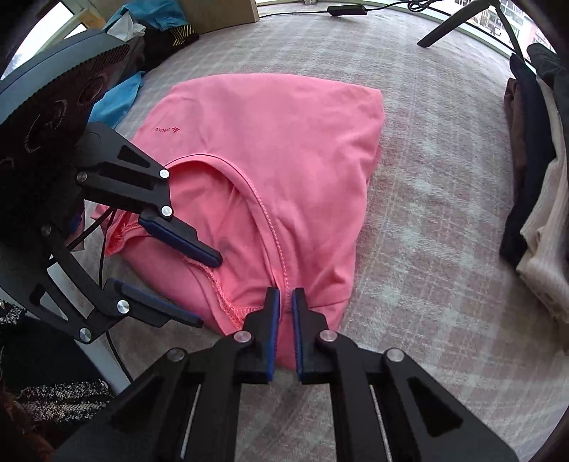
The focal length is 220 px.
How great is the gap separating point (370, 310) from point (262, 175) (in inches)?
4.97

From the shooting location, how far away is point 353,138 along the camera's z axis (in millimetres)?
156

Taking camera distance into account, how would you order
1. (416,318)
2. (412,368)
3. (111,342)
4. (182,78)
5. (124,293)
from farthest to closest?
(182,78) > (111,342) > (416,318) > (124,293) > (412,368)

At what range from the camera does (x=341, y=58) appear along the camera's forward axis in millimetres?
212

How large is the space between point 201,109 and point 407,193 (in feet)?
0.748

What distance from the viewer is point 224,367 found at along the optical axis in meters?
0.065

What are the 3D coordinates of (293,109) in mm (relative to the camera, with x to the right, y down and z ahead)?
(7, -111, 171)

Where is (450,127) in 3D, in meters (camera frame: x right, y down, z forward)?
(0.173, -0.113, 0.160)

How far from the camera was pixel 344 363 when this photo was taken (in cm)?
6.6

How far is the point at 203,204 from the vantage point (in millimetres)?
170

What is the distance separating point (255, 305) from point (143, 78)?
0.590 m

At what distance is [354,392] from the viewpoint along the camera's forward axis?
54mm

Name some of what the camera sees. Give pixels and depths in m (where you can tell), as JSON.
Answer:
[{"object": "cardboard box", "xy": [221, 11]}, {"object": "pink shirt", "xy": [284, 141], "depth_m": 0.162}, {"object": "blue cloth", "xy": [117, 99]}, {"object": "tripod leg", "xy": [458, 21]}]

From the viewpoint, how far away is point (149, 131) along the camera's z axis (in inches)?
8.95

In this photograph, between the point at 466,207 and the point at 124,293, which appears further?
the point at 466,207

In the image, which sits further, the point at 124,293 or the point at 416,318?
the point at 416,318

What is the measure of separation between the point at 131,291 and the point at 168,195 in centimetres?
7.2

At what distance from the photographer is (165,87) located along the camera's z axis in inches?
11.51
